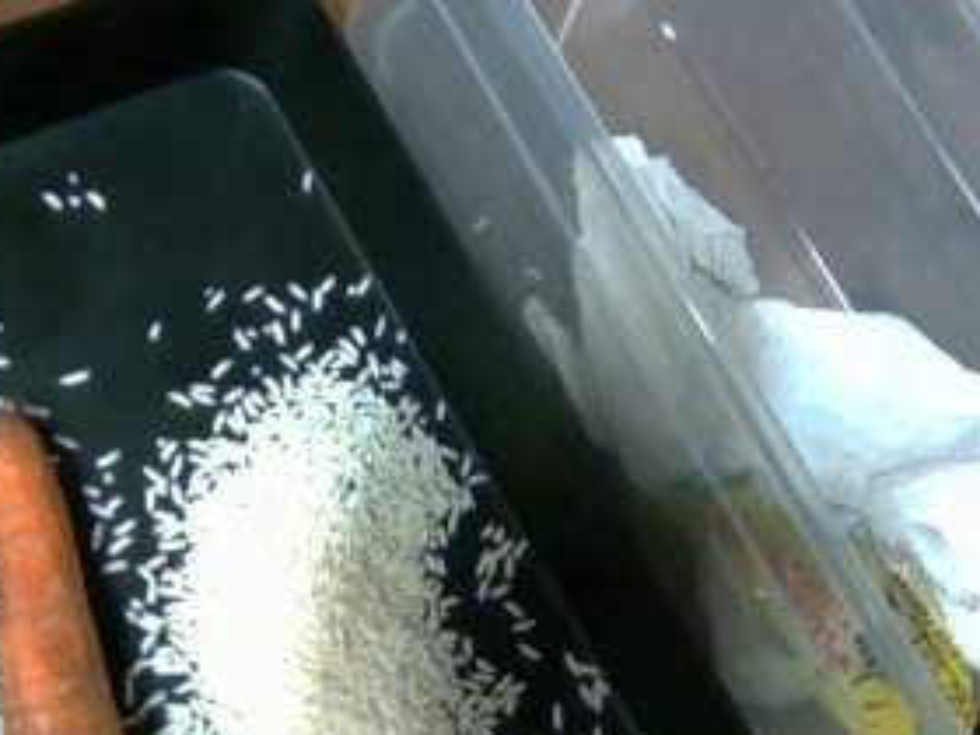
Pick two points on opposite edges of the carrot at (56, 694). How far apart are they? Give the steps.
Real size ≈ 2.2 cm
Endpoints: (3, 704), (106, 685)
Size in pixels = sqrt((106 - 3)^2 + (704 - 685)^2) = 105 px
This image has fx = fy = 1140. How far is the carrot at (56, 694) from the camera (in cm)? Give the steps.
Distance from the camera = focal length * real size / size in pixels = 1140 * 2.2 / 105 = 23.9 cm
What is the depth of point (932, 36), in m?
0.317
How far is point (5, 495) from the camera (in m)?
0.264
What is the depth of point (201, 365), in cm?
30.7
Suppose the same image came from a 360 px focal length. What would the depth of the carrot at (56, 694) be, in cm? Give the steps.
Distance from the camera = focal length * real size / size in pixels = 360 * 2.2 / 105 = 7.5 cm
